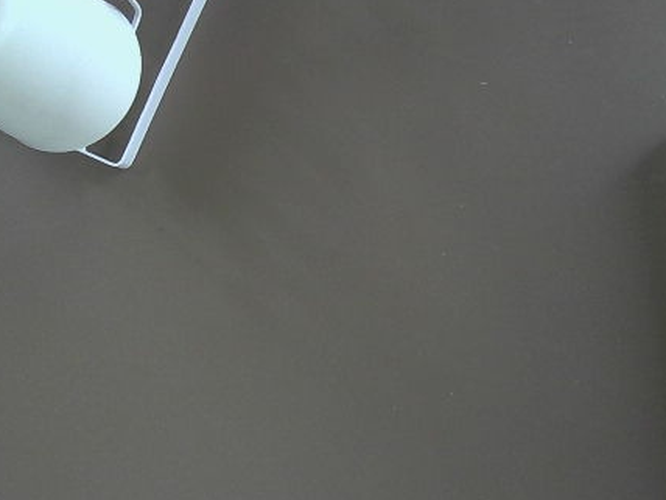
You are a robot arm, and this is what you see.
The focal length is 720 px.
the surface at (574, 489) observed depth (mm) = 387
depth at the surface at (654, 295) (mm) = 385
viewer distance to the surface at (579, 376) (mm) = 387
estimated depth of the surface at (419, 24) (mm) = 393
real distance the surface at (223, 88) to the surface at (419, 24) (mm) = 114
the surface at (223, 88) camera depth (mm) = 401
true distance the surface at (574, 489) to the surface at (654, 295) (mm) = 110
